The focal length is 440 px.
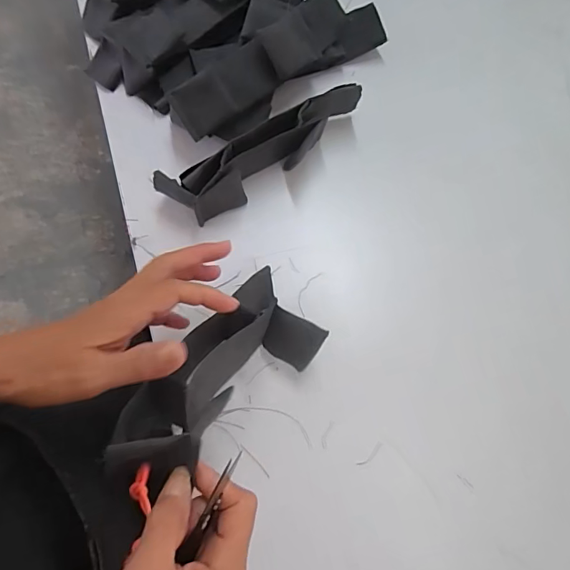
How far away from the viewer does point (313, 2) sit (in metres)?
0.430

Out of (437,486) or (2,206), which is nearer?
(437,486)

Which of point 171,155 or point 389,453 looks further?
point 171,155

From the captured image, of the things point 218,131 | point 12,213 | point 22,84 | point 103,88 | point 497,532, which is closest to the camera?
point 497,532

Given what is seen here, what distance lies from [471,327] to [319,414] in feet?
0.491

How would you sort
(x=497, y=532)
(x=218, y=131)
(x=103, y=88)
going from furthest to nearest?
(x=103, y=88) → (x=218, y=131) → (x=497, y=532)

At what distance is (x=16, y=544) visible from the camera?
0.942ft

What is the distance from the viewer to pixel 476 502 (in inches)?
12.90

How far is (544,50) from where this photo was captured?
46.6 centimetres

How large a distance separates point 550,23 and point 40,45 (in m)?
1.622

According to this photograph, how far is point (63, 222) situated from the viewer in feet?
4.316

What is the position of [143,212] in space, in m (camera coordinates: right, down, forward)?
(-0.130, -0.066, 0.408)

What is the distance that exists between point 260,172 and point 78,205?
1066mm

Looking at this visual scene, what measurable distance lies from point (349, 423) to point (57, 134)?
1434 millimetres

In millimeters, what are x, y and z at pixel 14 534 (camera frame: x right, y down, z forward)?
(-177, 164, 289)

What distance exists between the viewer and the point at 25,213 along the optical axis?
1304mm

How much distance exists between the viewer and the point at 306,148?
39.9cm

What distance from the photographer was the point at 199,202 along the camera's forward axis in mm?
374

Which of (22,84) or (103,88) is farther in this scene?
(22,84)

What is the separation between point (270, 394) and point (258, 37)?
0.317 metres

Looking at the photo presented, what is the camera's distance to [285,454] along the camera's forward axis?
1.129 ft

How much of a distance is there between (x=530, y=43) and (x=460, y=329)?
0.335 m

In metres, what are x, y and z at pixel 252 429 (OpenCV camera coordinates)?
(-0.026, 0.116, 0.349)
